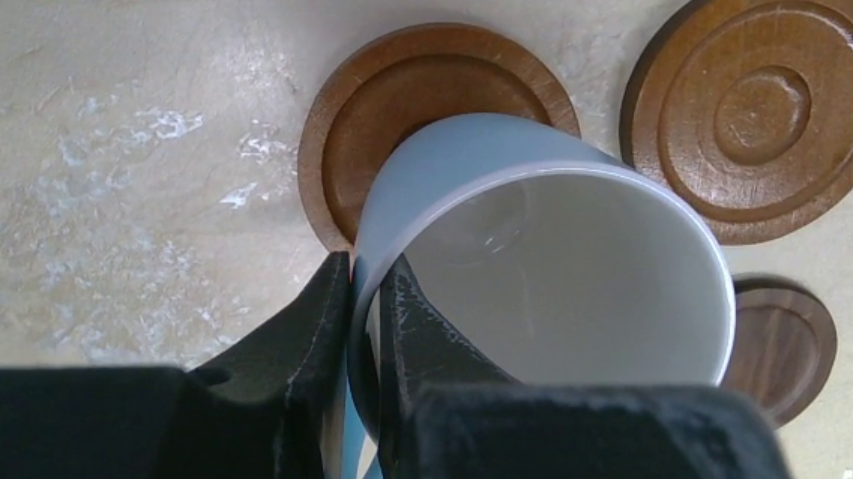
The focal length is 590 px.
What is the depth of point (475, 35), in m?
0.21
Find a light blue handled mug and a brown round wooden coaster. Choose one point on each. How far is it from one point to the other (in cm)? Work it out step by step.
Light blue handled mug: at (565, 262), depth ≈ 19.3 cm
Brown round wooden coaster: at (418, 77), depth ≈ 21.3 cm
Difference across the image ≈ 8.0 cm
Depth difference = 21.3 − 19.3 = 2.0 cm
Total distance = √(difference across the image² + depth difference²) = √(8.0² + 2.0²) = 8.2 cm
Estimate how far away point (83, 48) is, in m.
0.21
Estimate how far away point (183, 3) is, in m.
0.21
